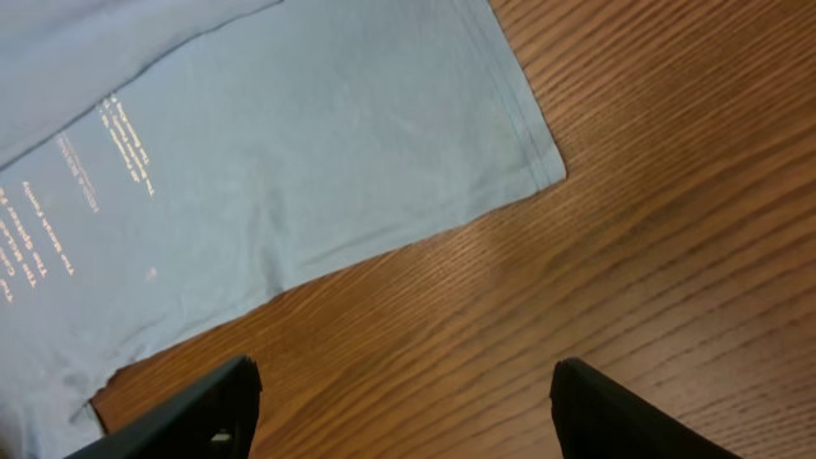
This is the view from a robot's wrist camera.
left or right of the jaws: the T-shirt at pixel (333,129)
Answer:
left
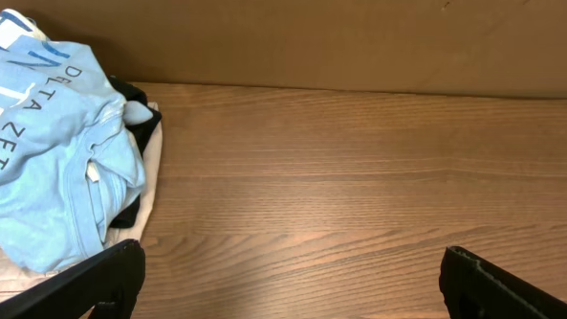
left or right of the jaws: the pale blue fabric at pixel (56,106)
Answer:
left
